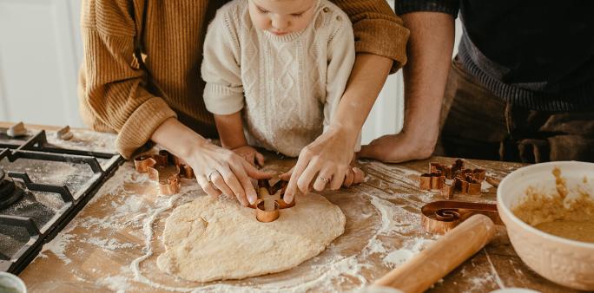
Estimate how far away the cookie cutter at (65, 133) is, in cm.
152.7
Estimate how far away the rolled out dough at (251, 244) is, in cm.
109.4
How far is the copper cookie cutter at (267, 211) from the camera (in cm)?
114.6
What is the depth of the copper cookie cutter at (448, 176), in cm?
124.3
